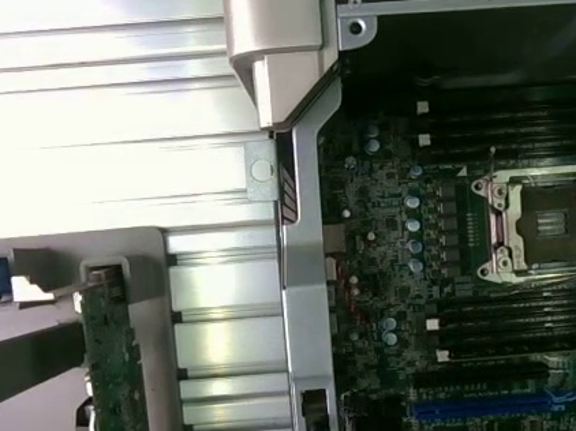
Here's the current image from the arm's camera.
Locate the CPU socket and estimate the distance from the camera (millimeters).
(550,217), 335 mm
